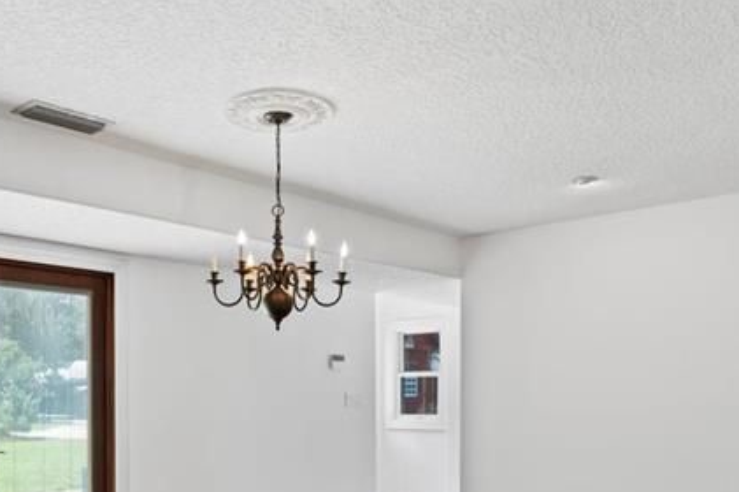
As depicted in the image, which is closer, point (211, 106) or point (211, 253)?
point (211, 106)

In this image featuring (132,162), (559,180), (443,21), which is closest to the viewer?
(443,21)

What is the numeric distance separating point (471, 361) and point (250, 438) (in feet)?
5.98

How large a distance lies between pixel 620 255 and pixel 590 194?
2.40ft

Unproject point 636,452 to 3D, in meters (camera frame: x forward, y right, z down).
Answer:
(5.67, 1.77, 1.41)

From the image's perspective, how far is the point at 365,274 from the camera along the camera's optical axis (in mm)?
6480

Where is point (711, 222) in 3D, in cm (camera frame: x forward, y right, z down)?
(564, 213, -10)

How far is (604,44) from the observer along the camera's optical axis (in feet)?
10.8

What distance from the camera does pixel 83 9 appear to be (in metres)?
2.82

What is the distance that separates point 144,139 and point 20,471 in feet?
7.20

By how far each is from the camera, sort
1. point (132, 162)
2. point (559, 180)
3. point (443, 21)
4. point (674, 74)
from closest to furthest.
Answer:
point (443, 21)
point (674, 74)
point (132, 162)
point (559, 180)

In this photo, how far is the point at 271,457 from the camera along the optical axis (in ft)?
20.4

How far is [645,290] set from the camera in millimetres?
5840

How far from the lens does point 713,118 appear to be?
13.6 ft

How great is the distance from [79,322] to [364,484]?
9.74 feet

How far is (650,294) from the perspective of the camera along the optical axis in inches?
229

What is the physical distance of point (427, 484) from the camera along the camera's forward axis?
29.0 feet

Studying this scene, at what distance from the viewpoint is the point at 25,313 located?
195 inches

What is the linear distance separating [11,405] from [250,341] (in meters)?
1.94

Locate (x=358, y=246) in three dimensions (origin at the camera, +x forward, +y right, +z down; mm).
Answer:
(5780, -90, 33)

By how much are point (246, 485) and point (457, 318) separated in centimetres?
349

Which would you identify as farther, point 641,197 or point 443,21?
point 641,197

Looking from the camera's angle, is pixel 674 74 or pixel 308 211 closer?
pixel 674 74
